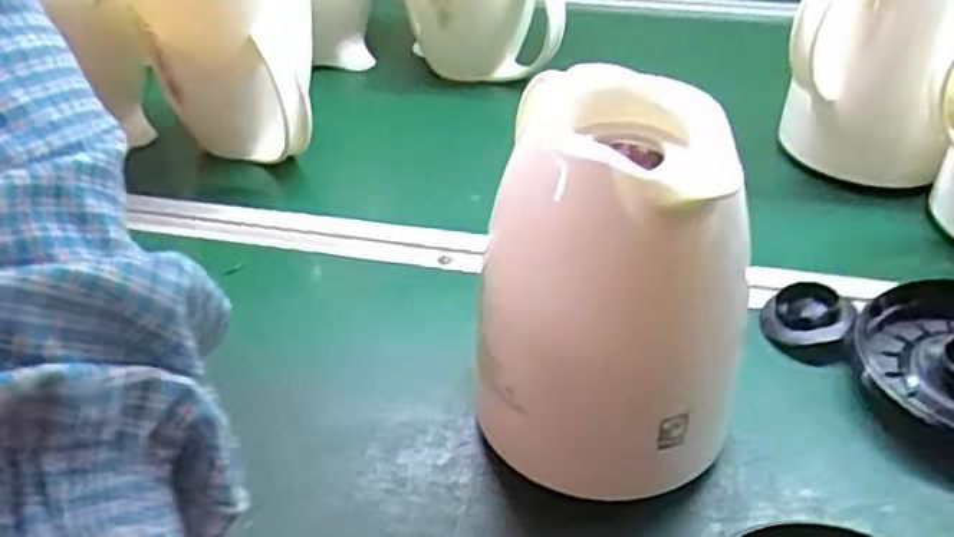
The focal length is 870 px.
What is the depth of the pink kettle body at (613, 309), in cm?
47.1
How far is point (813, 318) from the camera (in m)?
0.57
